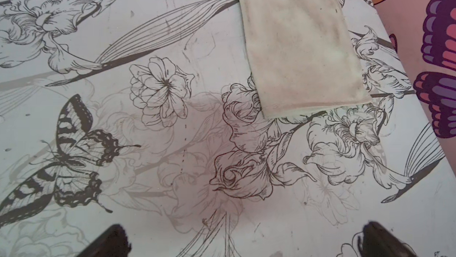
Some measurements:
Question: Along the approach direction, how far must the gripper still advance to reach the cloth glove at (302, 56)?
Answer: 20.0 cm

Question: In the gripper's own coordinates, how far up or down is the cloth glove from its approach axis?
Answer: 0.6 cm up

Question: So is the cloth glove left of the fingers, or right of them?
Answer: right

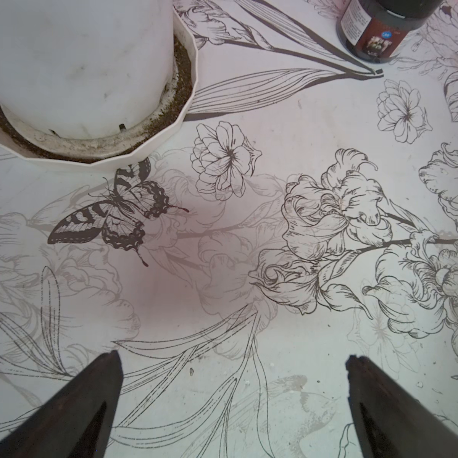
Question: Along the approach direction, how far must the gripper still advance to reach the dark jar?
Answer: 20.8 cm

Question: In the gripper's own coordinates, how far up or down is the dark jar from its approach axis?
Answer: 13.3 cm up

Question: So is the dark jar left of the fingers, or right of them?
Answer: right

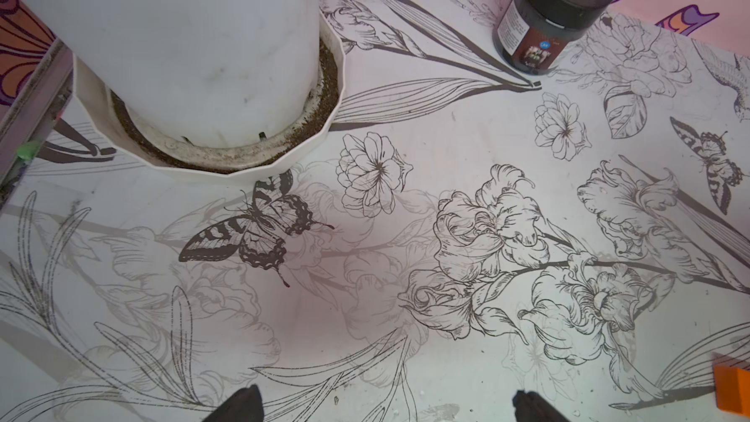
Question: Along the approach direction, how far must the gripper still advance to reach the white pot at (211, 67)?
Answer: 9.2 cm

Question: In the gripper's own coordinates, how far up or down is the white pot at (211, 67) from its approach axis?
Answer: 9.9 cm up

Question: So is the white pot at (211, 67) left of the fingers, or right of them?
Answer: left

